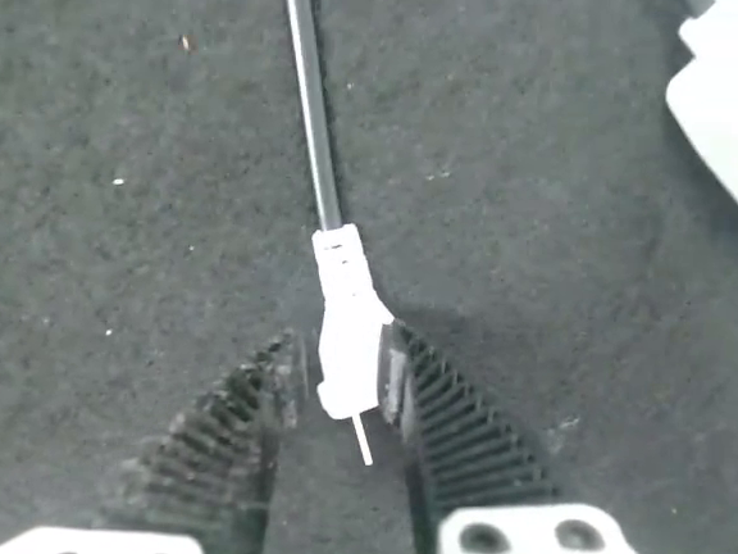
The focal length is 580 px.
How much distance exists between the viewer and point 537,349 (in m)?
0.132

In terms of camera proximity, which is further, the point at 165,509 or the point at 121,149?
the point at 121,149

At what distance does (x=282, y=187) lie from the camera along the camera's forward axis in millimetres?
115

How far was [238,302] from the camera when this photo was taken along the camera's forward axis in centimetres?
12.3

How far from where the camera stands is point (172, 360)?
0.126 metres

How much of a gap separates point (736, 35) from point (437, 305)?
7.4 cm

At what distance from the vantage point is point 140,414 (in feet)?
0.425

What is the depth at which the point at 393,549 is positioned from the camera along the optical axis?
0.482 ft

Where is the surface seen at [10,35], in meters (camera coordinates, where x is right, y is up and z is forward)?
(-0.064, 0.043, 0.102)

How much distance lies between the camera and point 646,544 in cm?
15.3

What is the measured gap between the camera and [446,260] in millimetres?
123

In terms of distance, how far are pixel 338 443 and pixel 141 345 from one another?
49mm

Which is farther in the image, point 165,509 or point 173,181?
point 173,181

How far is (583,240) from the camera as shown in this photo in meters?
0.124

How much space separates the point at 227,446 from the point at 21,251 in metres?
0.061

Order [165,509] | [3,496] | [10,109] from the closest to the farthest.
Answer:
[165,509]
[10,109]
[3,496]

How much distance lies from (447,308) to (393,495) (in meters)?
0.050

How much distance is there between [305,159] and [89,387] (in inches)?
2.72

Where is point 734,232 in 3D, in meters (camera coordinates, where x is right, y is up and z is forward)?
(0.078, 0.009, 0.126)

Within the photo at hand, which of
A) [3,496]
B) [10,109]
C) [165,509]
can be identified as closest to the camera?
[165,509]

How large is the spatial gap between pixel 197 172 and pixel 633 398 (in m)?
0.110

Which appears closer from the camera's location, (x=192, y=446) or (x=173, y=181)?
(x=192, y=446)

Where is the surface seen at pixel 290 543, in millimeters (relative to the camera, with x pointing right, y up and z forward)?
(-19, -65, 144)
